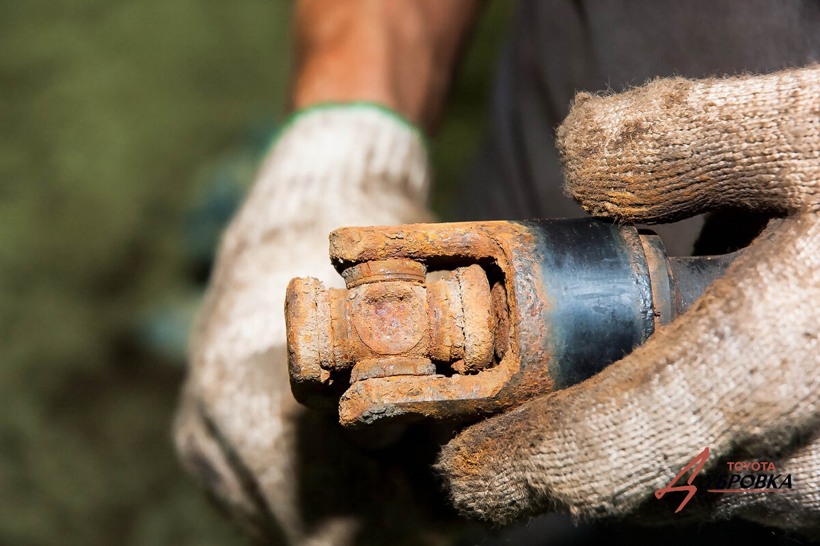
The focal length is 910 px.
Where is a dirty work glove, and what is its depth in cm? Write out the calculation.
Pixel: (250, 340)
Opposite edges: (273, 540), (325, 107)
Span in the image = sqrt((325 - 273)**2 + (540 - 107)**2) = 436 px
True span ~ 16.2 cm
Depth = focal length * true span / span in the image = 910 * 16.2 / 436 = 33.8 cm
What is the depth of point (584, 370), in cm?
22.6
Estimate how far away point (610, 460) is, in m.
0.220
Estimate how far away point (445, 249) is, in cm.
23.1
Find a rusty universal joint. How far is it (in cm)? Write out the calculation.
Pixel: (479, 314)
Opposite edges: (288, 347), (731, 258)
Span in the image = sqrt((731 - 288)**2 + (347 - 258)**2) = 452 px
True span ~ 11.3 cm
Depth = focal length * true span / span in the image = 910 * 11.3 / 452 = 22.8 cm
